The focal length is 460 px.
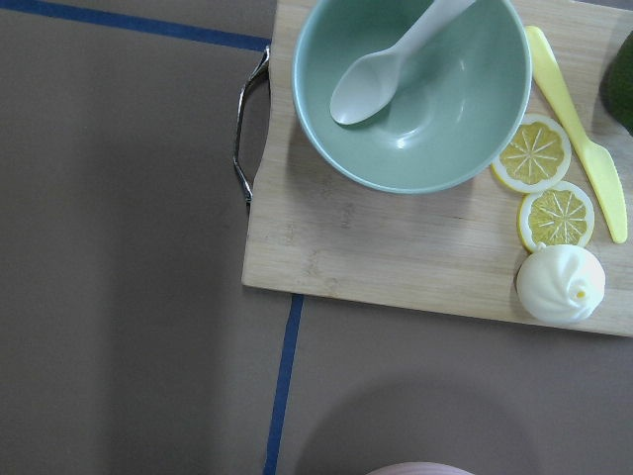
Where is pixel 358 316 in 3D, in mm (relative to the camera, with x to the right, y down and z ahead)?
(32, 62, 356)

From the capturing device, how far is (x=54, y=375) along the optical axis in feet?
1.158

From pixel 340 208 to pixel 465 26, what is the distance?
0.475ft

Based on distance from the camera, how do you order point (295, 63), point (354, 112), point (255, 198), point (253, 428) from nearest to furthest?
point (295, 63), point (354, 112), point (255, 198), point (253, 428)

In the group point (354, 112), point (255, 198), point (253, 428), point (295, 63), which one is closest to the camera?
point (295, 63)

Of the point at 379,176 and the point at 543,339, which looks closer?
the point at 379,176

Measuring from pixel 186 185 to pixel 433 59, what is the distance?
198mm

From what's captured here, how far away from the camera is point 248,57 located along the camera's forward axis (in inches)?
13.34

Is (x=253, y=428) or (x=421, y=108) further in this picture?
(x=253, y=428)

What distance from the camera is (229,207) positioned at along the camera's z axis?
13.65 inches

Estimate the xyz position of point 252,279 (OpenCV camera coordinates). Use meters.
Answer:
(-0.049, 0.033, 0.342)

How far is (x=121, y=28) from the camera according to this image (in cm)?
33.5

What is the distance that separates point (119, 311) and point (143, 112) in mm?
152

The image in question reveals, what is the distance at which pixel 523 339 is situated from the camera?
36.1 centimetres

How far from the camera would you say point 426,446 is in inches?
14.42

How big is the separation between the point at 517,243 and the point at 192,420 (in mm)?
286

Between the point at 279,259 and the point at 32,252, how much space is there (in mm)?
188

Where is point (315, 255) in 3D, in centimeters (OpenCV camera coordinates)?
(-0.2, 1.5, 34.3)

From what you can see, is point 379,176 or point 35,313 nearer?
point 379,176

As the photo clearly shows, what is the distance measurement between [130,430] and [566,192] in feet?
1.257

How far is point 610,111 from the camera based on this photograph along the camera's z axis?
0.344m

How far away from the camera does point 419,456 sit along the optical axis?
0.367 meters

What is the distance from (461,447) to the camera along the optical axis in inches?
14.45
